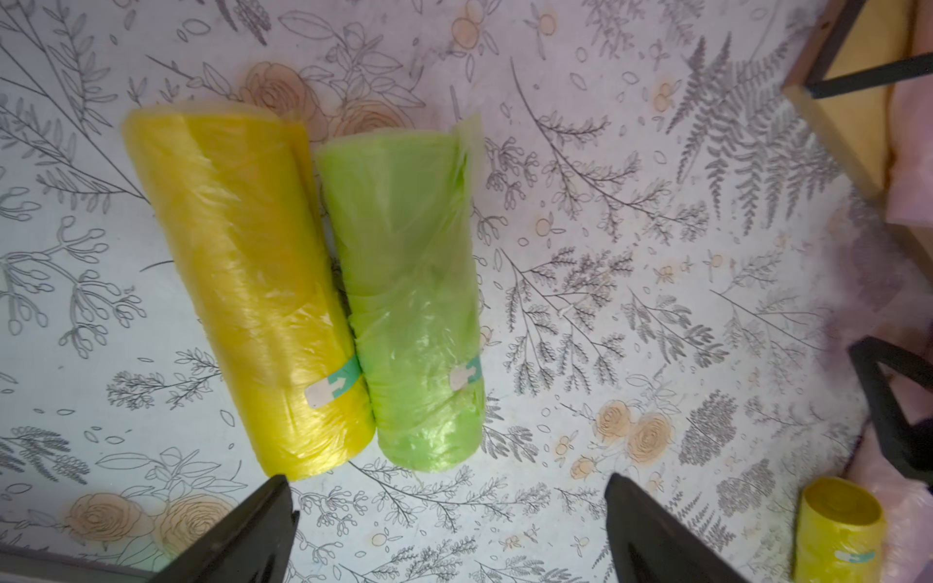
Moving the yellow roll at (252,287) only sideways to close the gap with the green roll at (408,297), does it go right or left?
right
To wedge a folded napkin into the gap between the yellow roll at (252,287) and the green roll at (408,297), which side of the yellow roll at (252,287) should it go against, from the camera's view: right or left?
right
